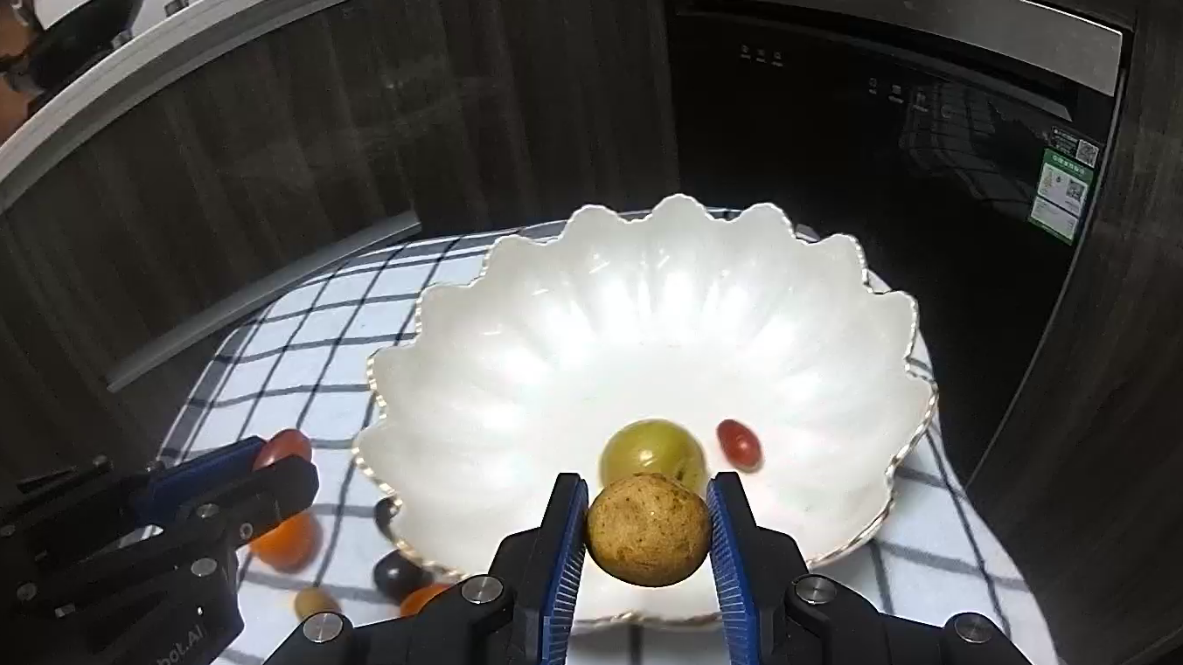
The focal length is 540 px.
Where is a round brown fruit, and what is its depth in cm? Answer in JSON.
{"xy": [650, 530], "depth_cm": 10.0}
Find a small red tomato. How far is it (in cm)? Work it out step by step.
Location: (740, 443)
Edge pixels: (731, 419), (749, 472)
Size in the image = √((749 − 731)² + (472 − 419)²) = 56 px
Physical size ≈ 2.8 cm
Depth = focal length × physical size / size in the image = 540 × 2.8 / 56 = 27.0 cm
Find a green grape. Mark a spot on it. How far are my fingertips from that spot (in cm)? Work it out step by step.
Where the fingertips would meet: at (649, 490), depth ≈ 12.9 cm
Green grape: at (652, 447), depth ≈ 22.6 cm
Ahead = object depth − fingertip depth = 22.6 − 12.9 = 9.7 cm
Right of the fingertips ≈ 0.2 cm
Down from the fingertips ≈ 0.8 cm
Distance = √(ahead² + right² + down²) = √(9.7² + 0.2² + 0.8²) = 9.7 cm
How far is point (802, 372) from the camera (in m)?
0.299
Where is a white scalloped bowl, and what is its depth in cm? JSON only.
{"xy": [639, 319], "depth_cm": 36.0}
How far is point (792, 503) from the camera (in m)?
0.238
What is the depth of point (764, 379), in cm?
31.0
